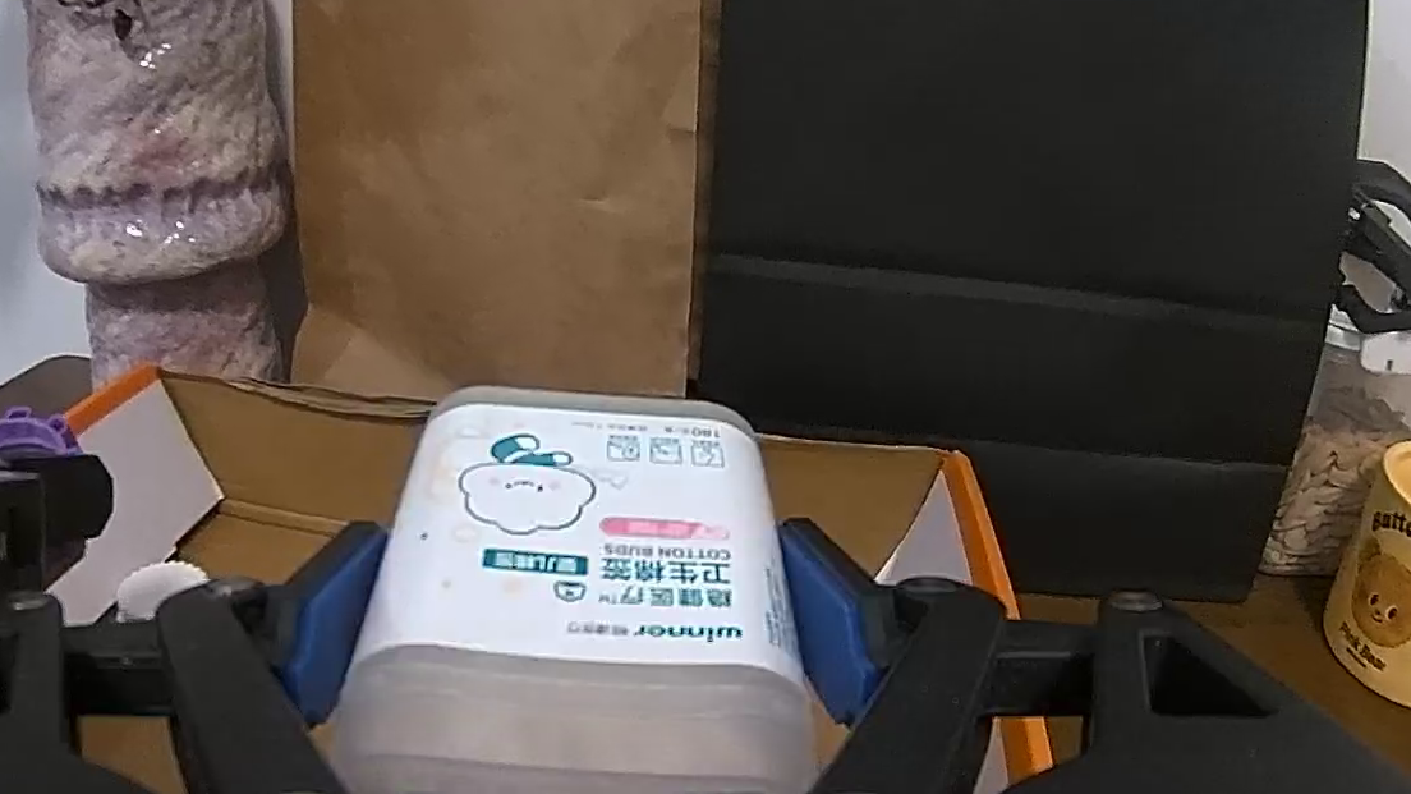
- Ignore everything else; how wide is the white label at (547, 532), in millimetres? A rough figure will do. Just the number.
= 52
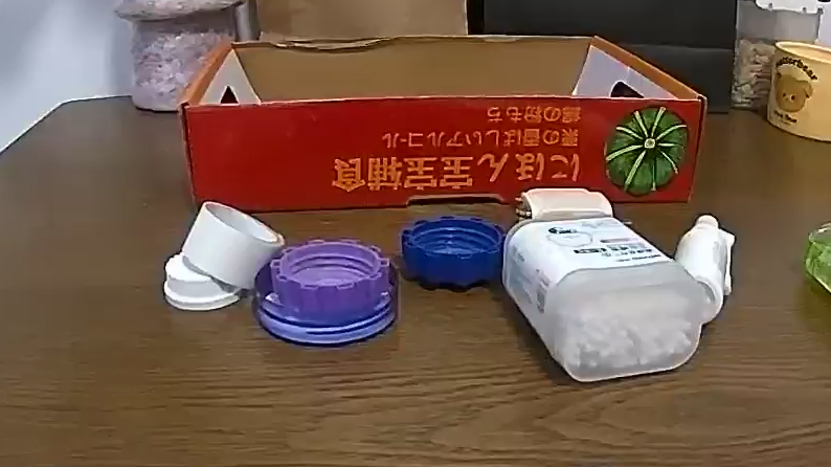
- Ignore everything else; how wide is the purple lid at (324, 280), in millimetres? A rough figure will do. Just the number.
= 56
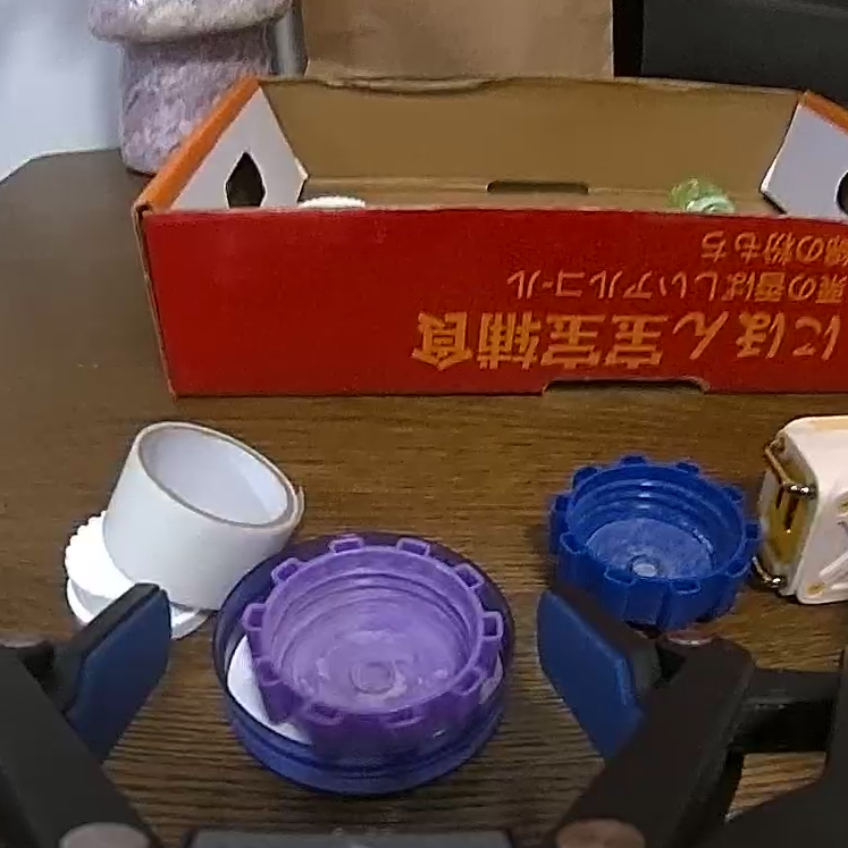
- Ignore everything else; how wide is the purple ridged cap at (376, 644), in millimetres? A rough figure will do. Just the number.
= 46
